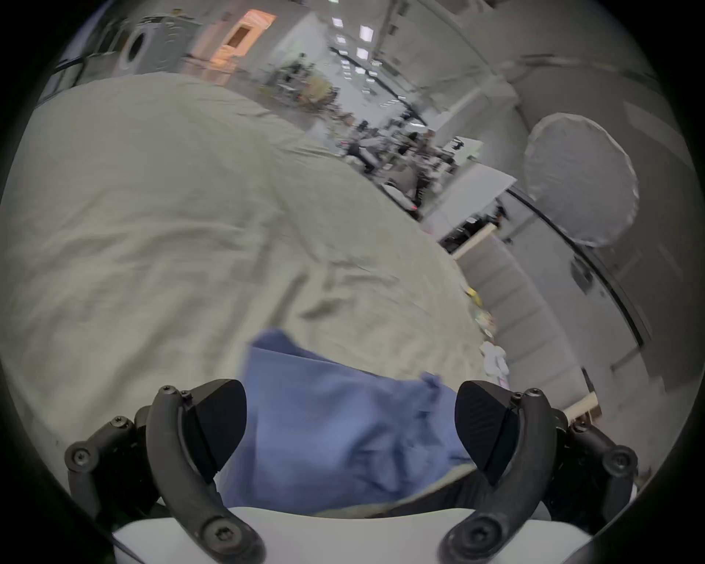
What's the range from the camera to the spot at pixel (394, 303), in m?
0.397 metres.
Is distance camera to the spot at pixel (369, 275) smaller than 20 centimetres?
Nope.
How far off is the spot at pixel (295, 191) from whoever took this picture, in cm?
38.4 centimetres.
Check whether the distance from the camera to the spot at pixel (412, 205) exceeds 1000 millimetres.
Yep.
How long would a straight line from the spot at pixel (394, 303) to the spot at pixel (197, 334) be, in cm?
33.3 centimetres.
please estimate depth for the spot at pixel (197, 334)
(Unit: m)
0.135 metres.
